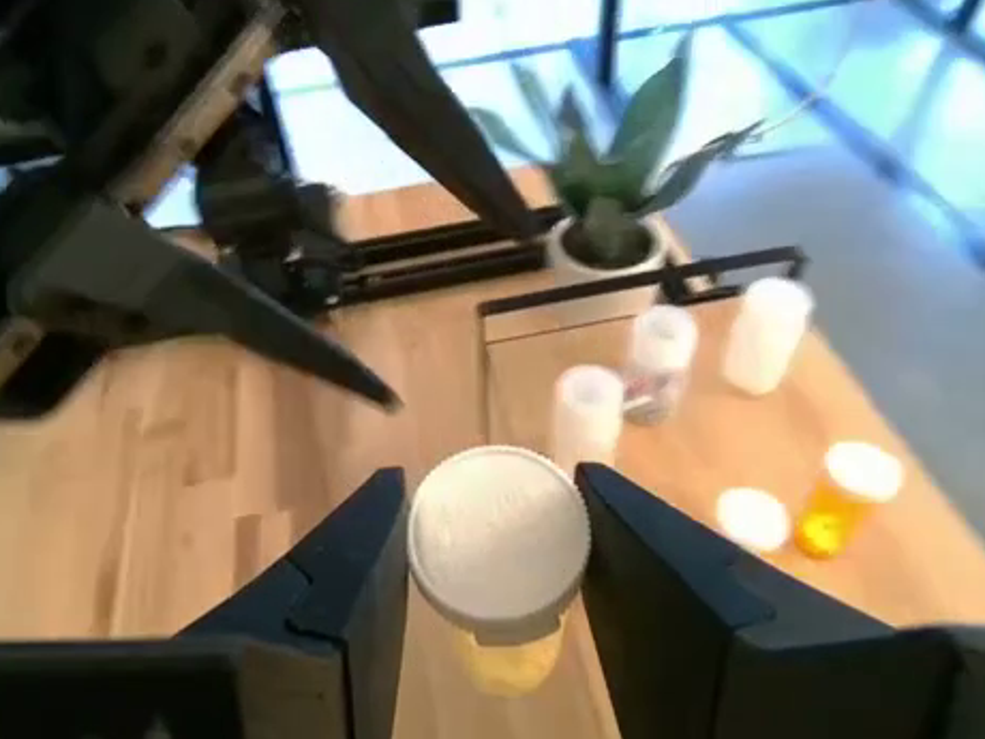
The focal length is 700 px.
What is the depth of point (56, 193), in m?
0.153
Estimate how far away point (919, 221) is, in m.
1.928
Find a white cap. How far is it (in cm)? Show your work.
Pixel: (495, 517)
Opposite edges: (497, 446), (497, 641)
Apparent size = 641 - 446 = 195 px
Physical size ≈ 2.7 cm
Distance from the camera = focal length × physical size / apparent size = 700 × 2.7 / 195 = 9.7 cm
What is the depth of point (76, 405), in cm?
63.0
